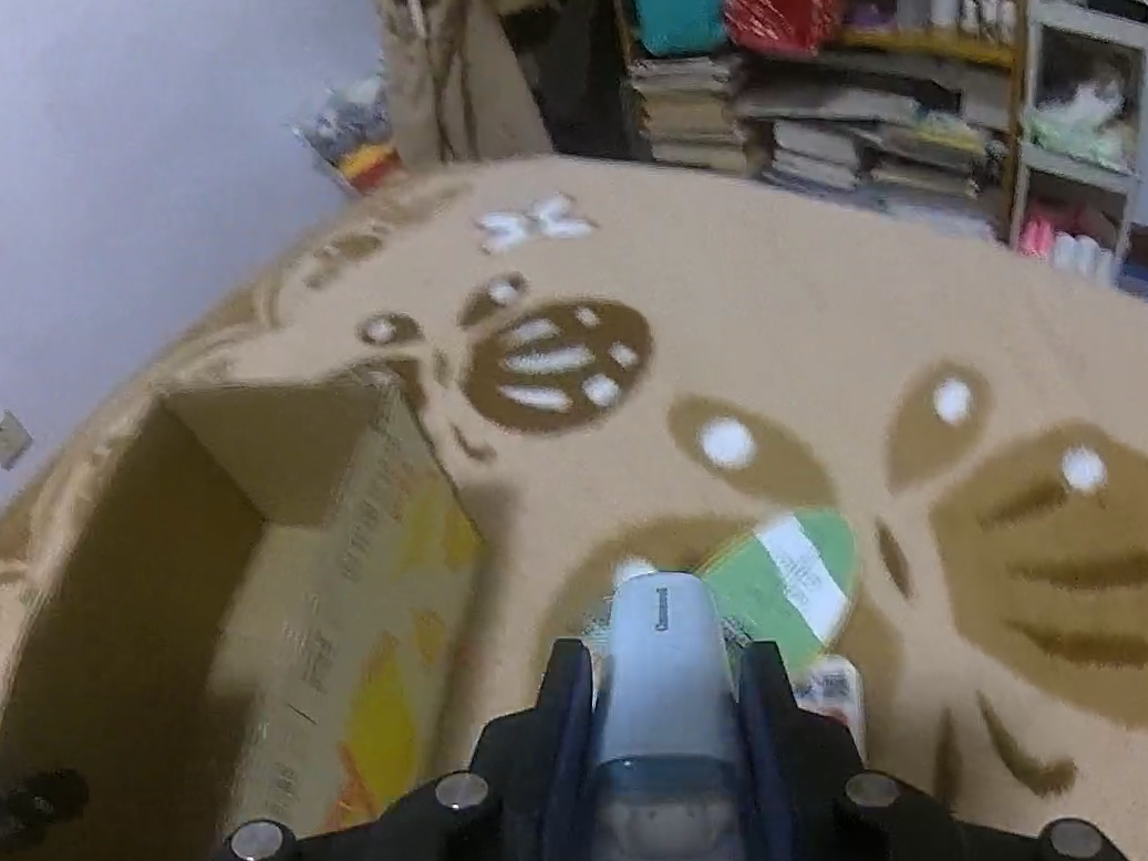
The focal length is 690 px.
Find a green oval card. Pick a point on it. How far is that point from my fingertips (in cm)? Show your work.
Where the fingertips would meet: pixel (666, 675), depth ≈ 12.9 cm
Green oval card: pixel (794, 571), depth ≈ 26.7 cm
Ahead = object depth − fingertip depth = 26.7 − 12.9 = 13.8 cm
Right of the fingertips ≈ 5.2 cm
Down from the fingertips ≈ -0.3 cm
Straight-line distance = √(ahead² + right² + down²) = √(13.8² + 5.2² + (-0.3)²) = 14.8 cm
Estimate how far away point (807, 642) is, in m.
0.243
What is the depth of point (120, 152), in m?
0.835
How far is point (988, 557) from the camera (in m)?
0.270
